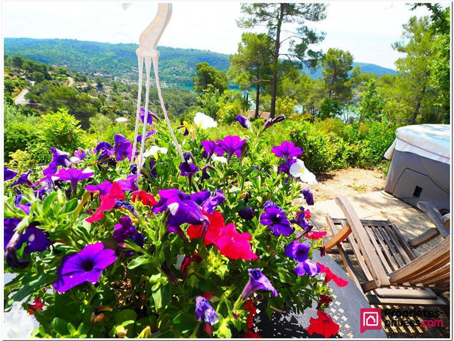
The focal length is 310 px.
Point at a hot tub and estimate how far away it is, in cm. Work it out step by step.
Pixel: (421, 165)
Edge pixels: (421, 125), (421, 200)
Size in pixels = 200 - 125 = 75 px
Physical size ≈ 93.5 cm
Distance from the camera = focal length · physical size / size in pixels = 310 · 93.5 / 75 = 386.5 cm
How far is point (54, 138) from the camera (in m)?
4.313
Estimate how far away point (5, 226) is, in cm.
114.8
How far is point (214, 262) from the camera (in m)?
1.255
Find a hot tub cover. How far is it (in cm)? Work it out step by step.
Pixel: (423, 141)
Edge pixels: (392, 142), (450, 142)
Size in pixels = 450 - 392 = 58 px
Physical size ≈ 70.6 cm
Distance from the camera = focal length · physical size / size in pixels = 310 · 70.6 / 58 = 377.3 cm
